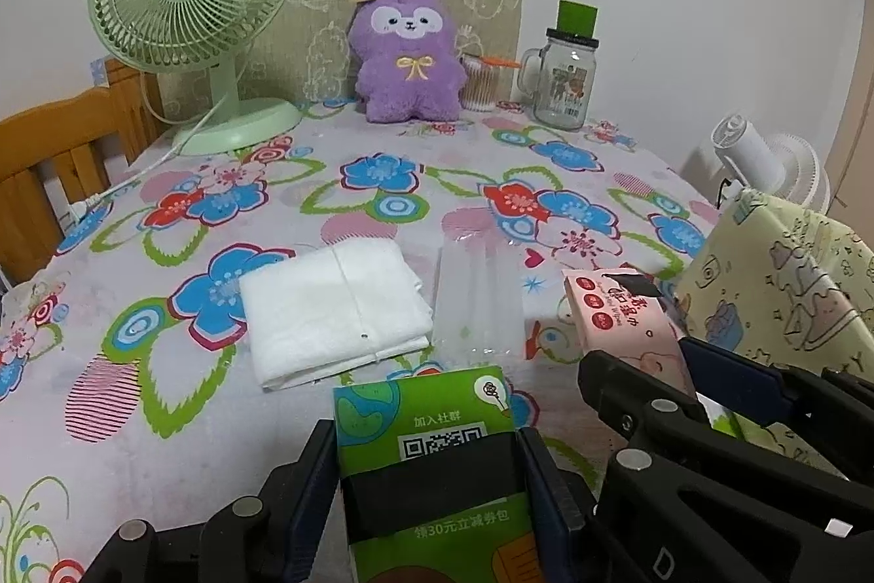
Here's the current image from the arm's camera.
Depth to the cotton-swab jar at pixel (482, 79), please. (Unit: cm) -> 47.7
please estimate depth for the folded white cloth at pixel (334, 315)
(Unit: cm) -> 18.6
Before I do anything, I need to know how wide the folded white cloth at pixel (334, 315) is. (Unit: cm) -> 9.1
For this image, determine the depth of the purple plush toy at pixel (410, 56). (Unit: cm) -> 40.8
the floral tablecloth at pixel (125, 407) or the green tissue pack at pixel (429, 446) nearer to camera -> green tissue pack
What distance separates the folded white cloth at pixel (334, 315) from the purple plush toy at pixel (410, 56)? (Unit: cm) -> 39.1
